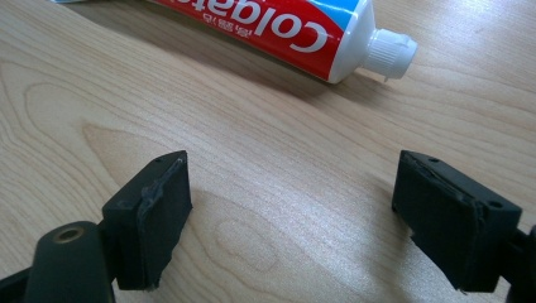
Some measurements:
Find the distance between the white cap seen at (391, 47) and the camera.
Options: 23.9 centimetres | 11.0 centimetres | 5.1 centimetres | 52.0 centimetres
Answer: 11.0 centimetres
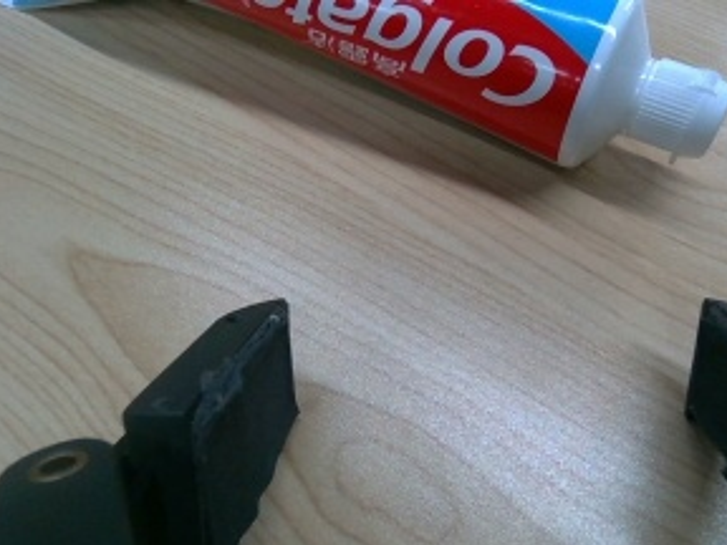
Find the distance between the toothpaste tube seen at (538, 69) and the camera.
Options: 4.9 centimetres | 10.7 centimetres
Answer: 10.7 centimetres
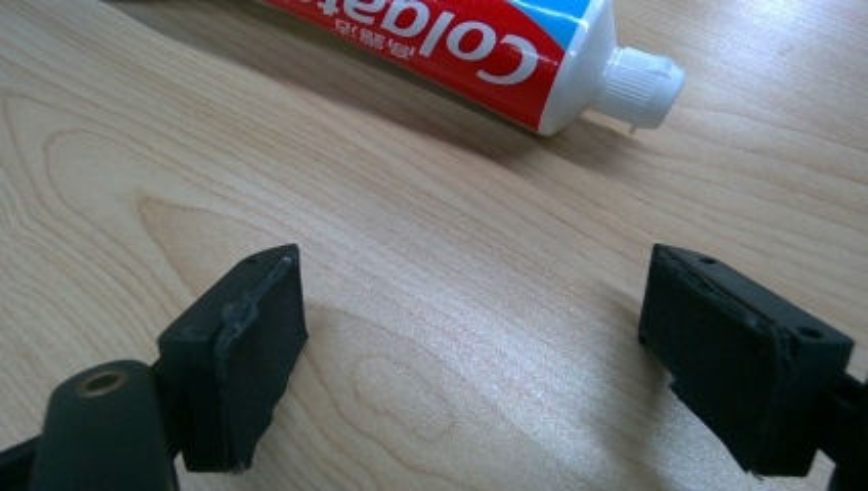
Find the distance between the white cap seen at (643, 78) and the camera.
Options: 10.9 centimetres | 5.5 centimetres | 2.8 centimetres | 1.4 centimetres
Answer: 10.9 centimetres
